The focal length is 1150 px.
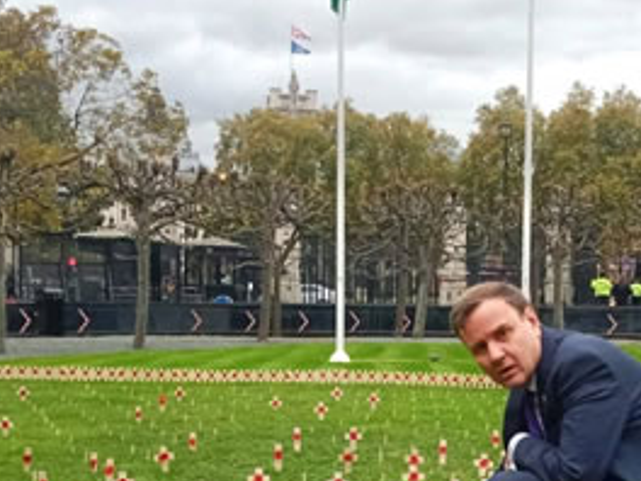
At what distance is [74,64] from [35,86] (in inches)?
67.9

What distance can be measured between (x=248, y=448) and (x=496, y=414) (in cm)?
428

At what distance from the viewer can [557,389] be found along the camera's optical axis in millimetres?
4586

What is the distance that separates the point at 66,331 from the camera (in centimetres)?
3861

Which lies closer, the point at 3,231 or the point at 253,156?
the point at 3,231

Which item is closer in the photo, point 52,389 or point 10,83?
point 52,389

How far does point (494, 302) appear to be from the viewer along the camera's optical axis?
455 cm

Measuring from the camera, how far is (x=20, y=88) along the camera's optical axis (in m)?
45.9

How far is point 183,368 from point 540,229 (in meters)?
22.0

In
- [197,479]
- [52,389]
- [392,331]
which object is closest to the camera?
[197,479]

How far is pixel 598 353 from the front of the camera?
4553 mm

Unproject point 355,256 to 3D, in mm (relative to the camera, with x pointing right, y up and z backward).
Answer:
(1241, -560, -40228)

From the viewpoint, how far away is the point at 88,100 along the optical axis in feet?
153

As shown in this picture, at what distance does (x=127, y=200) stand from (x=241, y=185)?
829 cm

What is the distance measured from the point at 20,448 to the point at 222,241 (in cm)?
3677

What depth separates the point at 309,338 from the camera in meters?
38.5

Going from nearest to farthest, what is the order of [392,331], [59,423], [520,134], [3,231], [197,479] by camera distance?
[197,479], [59,423], [3,231], [392,331], [520,134]

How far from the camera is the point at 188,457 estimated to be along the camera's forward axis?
11.0m

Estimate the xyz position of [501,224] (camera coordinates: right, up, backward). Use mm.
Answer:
(6870, 609, -43465)

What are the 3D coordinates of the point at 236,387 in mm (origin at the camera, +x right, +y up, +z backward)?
(-1330, -2349, -18428)

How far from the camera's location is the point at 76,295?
45392 mm

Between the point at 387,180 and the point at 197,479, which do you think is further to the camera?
the point at 387,180

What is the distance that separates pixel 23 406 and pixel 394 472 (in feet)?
22.8
